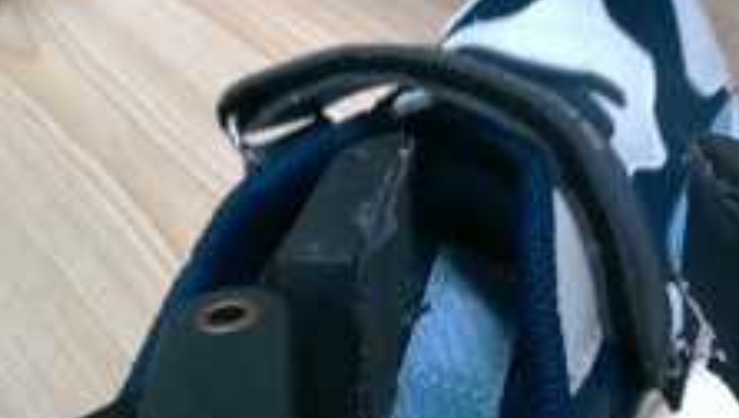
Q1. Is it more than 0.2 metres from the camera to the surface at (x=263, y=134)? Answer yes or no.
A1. No.

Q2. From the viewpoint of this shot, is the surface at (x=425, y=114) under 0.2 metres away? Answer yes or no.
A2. Yes.

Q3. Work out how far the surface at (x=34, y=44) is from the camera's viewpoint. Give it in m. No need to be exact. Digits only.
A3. 0.31

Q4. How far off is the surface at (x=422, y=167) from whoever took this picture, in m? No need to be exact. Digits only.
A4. 0.10

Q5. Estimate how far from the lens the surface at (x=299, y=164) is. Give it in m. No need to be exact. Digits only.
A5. 0.10

